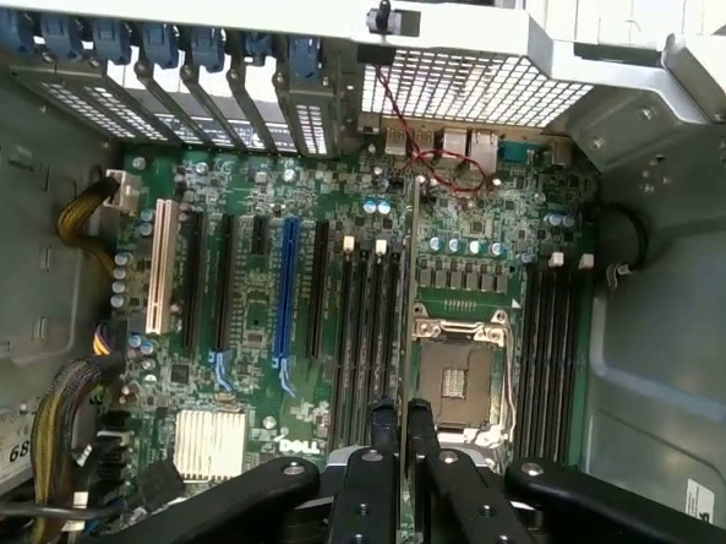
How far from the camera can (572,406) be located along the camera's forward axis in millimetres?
322

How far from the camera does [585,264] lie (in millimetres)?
308

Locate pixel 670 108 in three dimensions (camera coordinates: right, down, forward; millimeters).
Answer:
(125, -67, 196)

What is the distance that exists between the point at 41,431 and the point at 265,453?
13.3 cm

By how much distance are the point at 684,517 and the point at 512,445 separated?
9.93 inches

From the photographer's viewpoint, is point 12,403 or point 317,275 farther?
point 317,275

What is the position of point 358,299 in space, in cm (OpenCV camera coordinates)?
(-0.3, 1.8, 31.9)

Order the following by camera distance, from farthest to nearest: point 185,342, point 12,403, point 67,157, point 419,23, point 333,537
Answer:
point 185,342 > point 67,157 > point 12,403 > point 419,23 > point 333,537

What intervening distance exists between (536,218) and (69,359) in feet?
1.02

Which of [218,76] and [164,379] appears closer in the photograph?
[218,76]

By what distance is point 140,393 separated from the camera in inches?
12.39

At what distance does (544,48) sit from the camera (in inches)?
7.38

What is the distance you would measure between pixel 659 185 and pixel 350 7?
0.20 m

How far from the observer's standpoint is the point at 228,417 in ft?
1.02

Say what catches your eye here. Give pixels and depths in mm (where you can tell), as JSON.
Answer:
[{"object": "ram", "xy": [408, 290]}, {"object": "four-slot bank", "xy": [366, 325], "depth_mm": 319}, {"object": "CPU socket", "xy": [458, 381], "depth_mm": 321}]

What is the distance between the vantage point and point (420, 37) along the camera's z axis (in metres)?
0.18

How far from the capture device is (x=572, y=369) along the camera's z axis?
32.2cm

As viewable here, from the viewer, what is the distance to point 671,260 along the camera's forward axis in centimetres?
25.1
